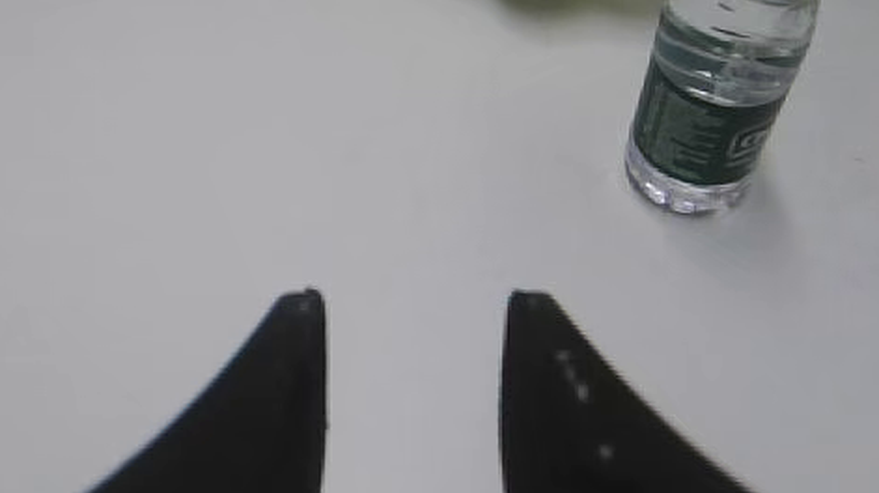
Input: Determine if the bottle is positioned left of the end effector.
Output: No
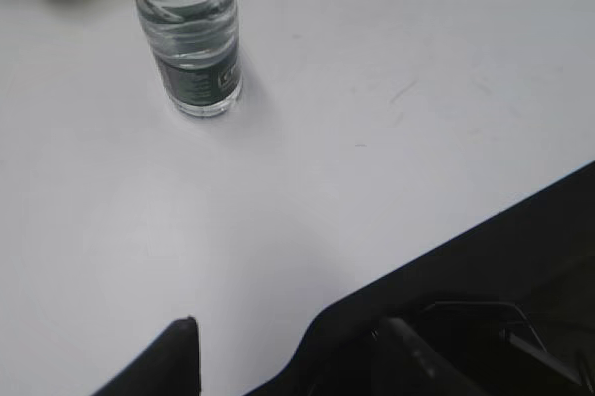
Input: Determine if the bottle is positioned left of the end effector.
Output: Yes
